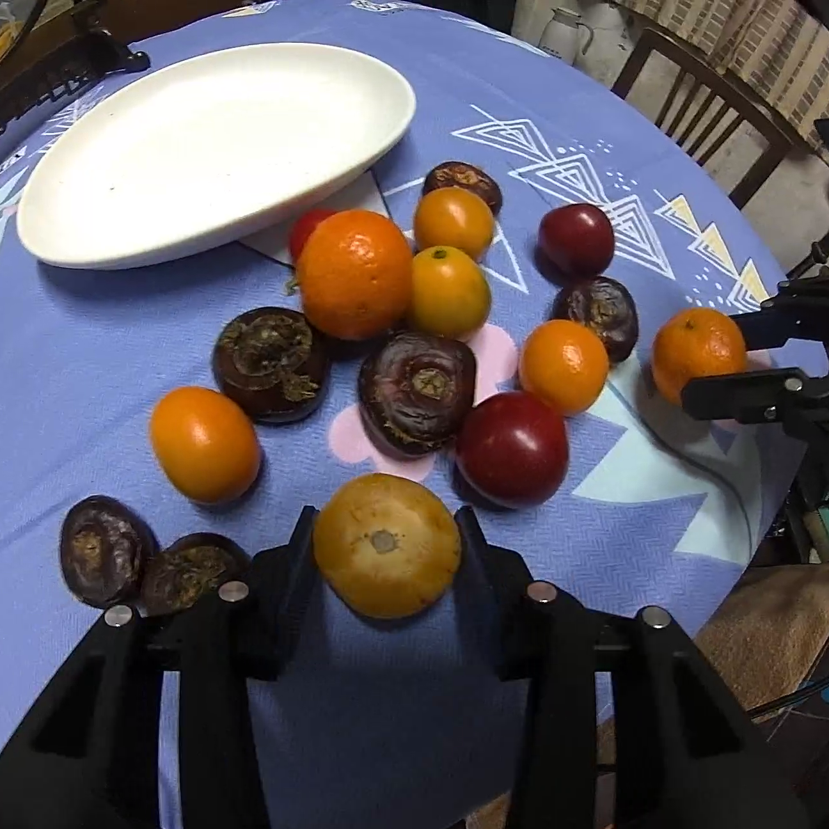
The yellow-brown round fruit near (386, 538) is roughly 0.040 meters across.
Of the two, the white plate and the blue patterned cloth, the farther is the white plate.
